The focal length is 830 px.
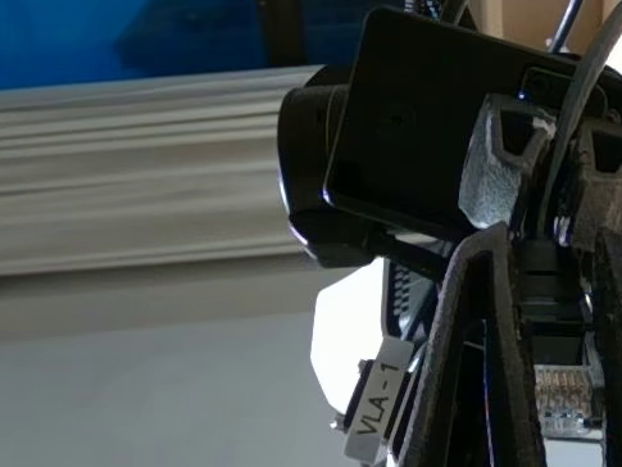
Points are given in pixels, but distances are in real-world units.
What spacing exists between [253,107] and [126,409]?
0.93m

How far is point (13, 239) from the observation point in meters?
2.74

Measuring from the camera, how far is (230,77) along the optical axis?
2.57 meters

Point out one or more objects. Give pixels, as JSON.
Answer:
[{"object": "clear plug", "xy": [568, 397]}]

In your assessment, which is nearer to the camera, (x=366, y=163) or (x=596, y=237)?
(x=596, y=237)

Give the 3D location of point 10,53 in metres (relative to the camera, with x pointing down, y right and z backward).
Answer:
(-0.521, -0.847, -2.680)

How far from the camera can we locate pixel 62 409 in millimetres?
2477

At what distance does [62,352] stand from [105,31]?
38.04 inches

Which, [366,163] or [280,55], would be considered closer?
[366,163]

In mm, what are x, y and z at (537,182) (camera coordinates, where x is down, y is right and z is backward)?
(-10, 42, -149)

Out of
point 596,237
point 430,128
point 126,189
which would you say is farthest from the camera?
point 126,189

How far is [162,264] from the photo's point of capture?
9.081 ft

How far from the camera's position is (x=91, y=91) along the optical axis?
261.3cm

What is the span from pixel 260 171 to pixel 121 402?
774 mm

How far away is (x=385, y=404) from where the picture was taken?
0.26m

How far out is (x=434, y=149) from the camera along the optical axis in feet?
0.68

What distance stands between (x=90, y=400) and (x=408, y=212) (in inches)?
94.92

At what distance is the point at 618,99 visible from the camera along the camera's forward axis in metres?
0.20
